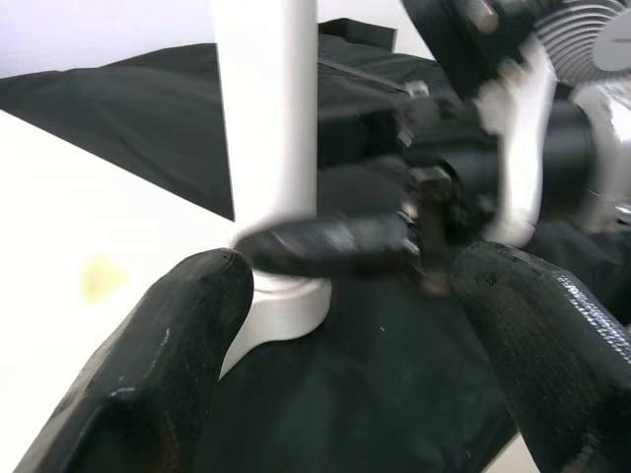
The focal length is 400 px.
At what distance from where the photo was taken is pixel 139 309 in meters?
0.067

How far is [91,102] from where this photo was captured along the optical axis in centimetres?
45.7

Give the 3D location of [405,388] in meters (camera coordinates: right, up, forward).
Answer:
(0.043, -0.079, 0.206)

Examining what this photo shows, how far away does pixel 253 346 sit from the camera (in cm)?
21.6

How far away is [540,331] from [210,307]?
5.8cm

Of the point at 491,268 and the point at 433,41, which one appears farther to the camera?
the point at 433,41

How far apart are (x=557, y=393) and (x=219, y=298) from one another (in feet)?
0.198

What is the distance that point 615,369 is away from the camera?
55 millimetres

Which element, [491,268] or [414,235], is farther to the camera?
[414,235]

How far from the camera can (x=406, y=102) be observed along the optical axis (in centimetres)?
15.9

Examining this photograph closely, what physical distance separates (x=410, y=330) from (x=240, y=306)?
0.535 feet

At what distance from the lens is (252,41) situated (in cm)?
13.4

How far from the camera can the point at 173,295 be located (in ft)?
0.228

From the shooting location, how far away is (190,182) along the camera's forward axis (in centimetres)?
32.4

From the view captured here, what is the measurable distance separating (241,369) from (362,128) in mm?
136

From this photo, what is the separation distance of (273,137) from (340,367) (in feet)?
0.419

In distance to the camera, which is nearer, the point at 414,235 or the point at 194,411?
the point at 194,411

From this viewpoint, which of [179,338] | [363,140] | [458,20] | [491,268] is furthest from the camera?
[363,140]

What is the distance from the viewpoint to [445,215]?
0.136 metres

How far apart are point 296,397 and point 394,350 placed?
0.060m

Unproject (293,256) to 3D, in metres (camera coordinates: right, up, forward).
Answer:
(-0.009, -0.007, 0.138)

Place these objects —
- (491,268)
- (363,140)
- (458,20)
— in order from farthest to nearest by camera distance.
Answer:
1. (363,140)
2. (458,20)
3. (491,268)

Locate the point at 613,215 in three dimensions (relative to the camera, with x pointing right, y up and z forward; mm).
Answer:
(106, 7, 145)
